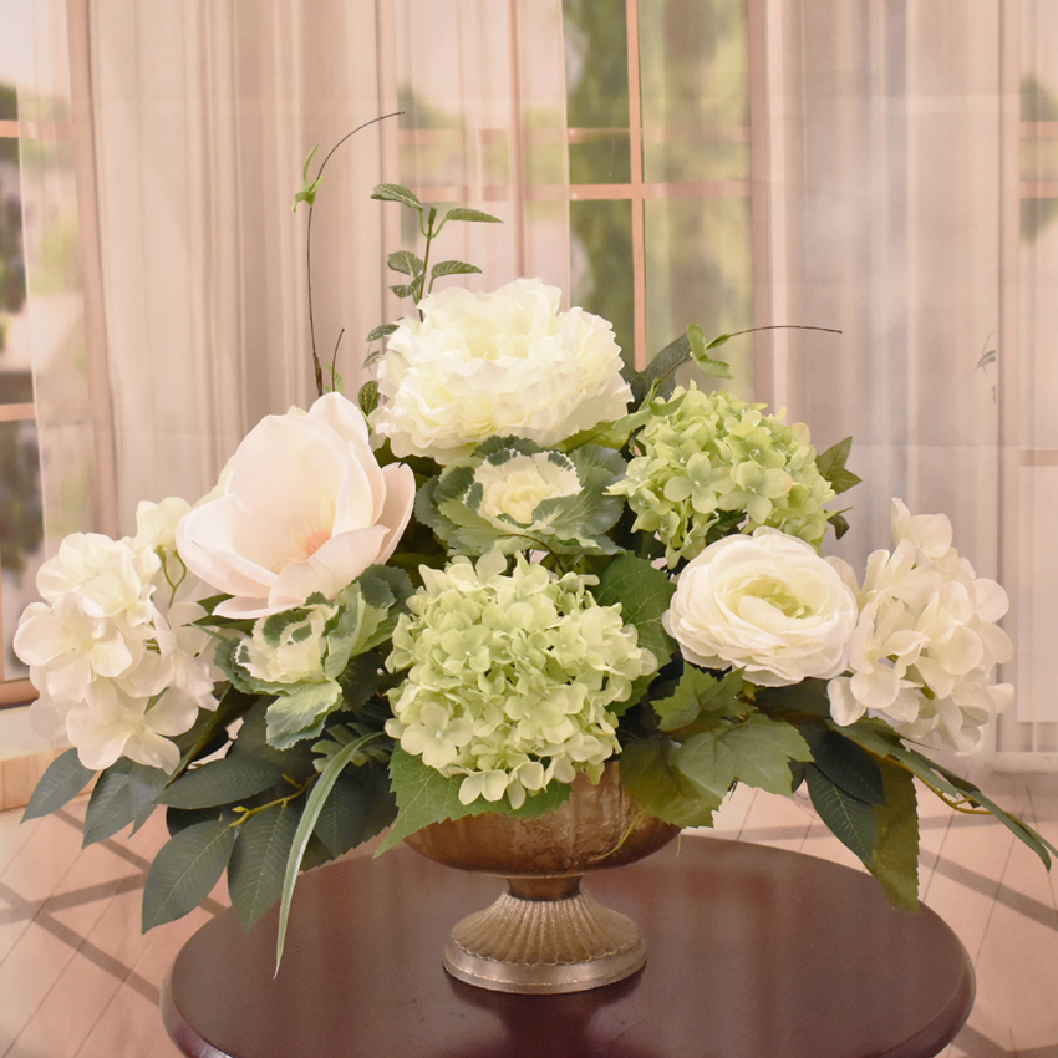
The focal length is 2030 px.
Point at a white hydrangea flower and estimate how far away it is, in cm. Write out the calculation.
Pixel: (118, 644)
Edge pixels: (108, 766), (141, 504)
Apparent size = √((141 − 108)² + (766 − 504)²) = 264 px
Real size ≈ 15.3 cm
Depth = focal length × real size / apparent size = 2030 × 15.3 / 264 = 117.6 cm
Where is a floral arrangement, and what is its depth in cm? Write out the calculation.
Pixel: (508, 611)
Edge pixels: (15, 641), (1001, 589)
Apparent size = √((1001 − 15)² + (641 − 589)²) = 987 px
Real size ≈ 56.9 cm
Depth = focal length × real size / apparent size = 2030 × 56.9 / 987 = 117.0 cm
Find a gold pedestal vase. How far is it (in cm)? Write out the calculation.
Pixel: (548, 890)
Edge pixels: (468, 982), (630, 798)
Apparent size = √((630 − 468)² + (982 − 798)²) = 245 px
Real size ≈ 15.7 cm
Depth = focal length × real size / apparent size = 2030 × 15.7 / 245 = 130.1 cm
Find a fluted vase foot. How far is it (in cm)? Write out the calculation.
Pixel: (544, 940)
Edge pixels: (447, 945), (641, 937)
Apparent size = √((641 − 447)² + (945 − 937)²) = 194 px
Real size ≈ 12.6 cm
Depth = focal length × real size / apparent size = 2030 × 12.6 / 194 = 131.8 cm
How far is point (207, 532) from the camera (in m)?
1.155
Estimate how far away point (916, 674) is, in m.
1.166
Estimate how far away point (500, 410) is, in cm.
117.7
